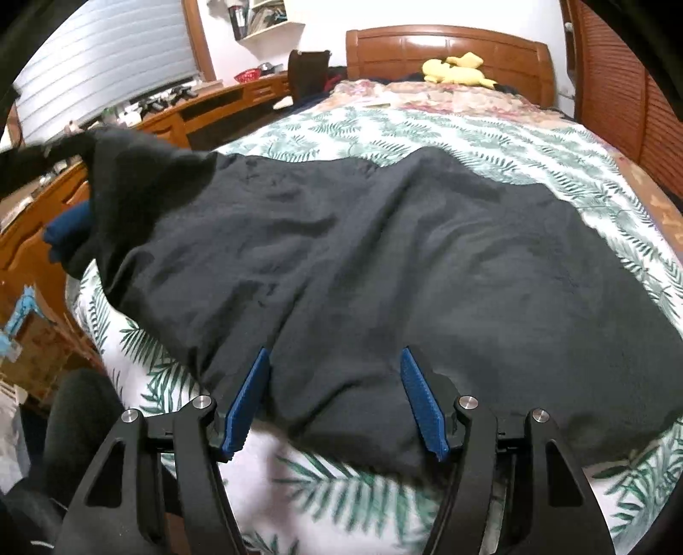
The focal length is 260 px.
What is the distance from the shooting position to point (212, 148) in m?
1.28

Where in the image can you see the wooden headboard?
(448,46)

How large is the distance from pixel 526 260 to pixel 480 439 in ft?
0.48

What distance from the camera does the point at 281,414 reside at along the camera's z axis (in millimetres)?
101

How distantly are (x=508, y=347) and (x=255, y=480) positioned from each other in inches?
5.95

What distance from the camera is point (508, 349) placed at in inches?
4.34

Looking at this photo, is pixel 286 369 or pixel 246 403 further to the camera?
pixel 286 369

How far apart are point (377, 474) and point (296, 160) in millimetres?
512

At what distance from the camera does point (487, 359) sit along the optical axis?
0.11 metres

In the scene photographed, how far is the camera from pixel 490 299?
13.6cm

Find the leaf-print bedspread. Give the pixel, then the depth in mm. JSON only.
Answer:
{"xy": [469, 132], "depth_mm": 513}

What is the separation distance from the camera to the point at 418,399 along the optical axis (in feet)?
0.28

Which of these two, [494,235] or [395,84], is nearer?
[494,235]

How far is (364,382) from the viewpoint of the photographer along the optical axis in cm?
11.3

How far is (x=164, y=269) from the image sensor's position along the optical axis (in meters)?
0.14

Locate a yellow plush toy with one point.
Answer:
(456, 71)

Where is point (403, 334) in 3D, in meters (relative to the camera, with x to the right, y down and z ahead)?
(0.037, 0.027, 0.135)

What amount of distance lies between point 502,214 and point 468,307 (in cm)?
12.2

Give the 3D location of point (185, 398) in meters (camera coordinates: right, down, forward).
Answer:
(-0.101, 0.078, 0.146)

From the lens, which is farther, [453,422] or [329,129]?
[329,129]
